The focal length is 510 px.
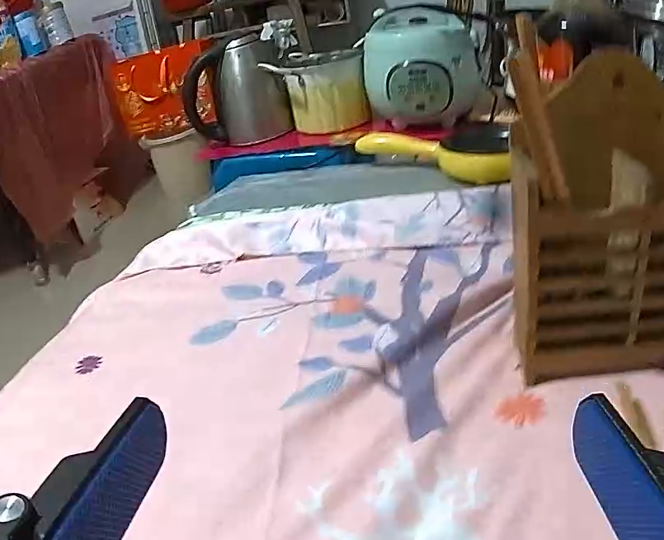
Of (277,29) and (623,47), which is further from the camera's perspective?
(277,29)

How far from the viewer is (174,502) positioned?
10.00 inches

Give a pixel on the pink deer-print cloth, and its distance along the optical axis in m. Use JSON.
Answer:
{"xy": [369, 523], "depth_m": 0.229}

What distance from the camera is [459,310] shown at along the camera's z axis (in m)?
0.374

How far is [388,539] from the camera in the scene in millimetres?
219

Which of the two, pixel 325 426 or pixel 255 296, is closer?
pixel 325 426

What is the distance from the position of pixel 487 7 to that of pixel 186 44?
1.310 metres

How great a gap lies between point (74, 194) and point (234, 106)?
107.0 centimetres

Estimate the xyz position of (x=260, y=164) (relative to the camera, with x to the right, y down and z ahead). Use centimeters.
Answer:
(-13.7, -19.7, 93.7)

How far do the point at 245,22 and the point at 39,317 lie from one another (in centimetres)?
138.8

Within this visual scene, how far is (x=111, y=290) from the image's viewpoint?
50.5cm

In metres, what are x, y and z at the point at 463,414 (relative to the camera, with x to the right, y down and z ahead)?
(0.077, 0.086, 0.285)

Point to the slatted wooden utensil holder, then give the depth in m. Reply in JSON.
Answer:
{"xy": [624, 275], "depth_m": 0.258}

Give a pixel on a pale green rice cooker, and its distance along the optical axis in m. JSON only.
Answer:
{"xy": [422, 68], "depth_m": 0.809}

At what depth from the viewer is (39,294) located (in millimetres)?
1612

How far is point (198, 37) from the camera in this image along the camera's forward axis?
202.1 cm

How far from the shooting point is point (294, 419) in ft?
0.990

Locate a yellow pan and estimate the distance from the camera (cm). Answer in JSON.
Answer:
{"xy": [443, 155], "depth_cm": 66.8}

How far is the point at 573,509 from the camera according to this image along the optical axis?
0.210 metres

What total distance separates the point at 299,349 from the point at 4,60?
5.315 feet

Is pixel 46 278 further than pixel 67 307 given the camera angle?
Yes

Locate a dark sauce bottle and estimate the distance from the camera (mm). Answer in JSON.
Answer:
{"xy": [579, 7], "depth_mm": 284}
